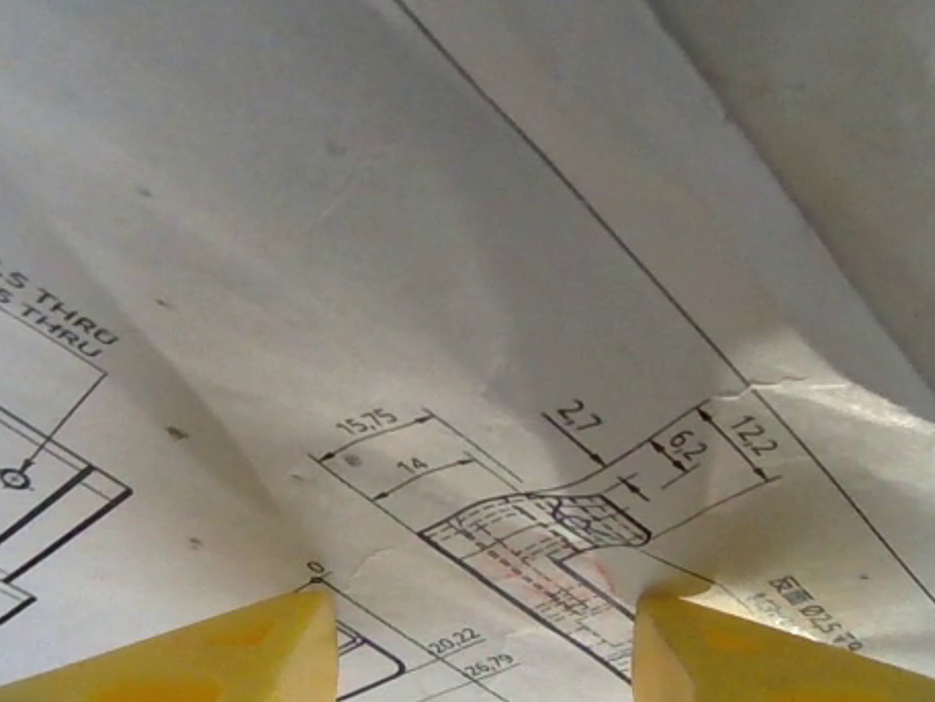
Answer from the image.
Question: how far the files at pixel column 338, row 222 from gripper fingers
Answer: approx. 5.6 cm

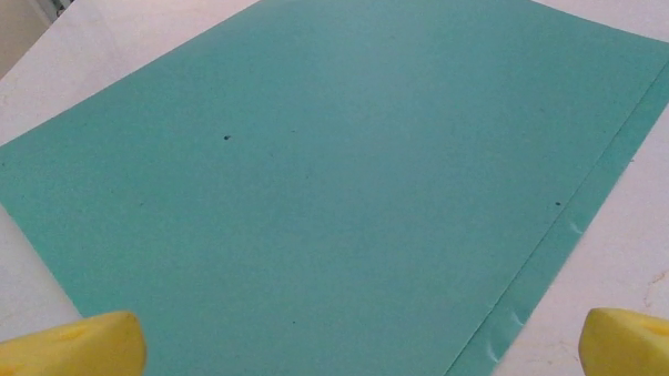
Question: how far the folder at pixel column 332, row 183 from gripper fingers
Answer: approx. 11.9 cm

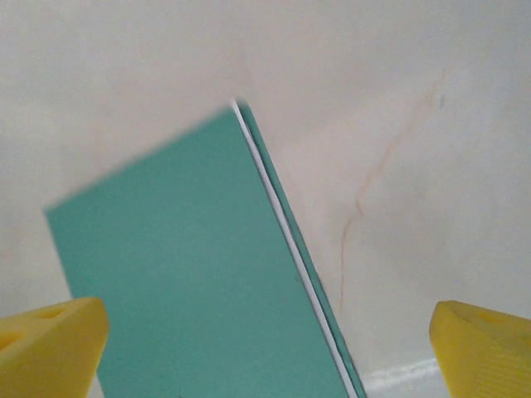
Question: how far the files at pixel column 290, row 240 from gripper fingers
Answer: approx. 16.1 cm

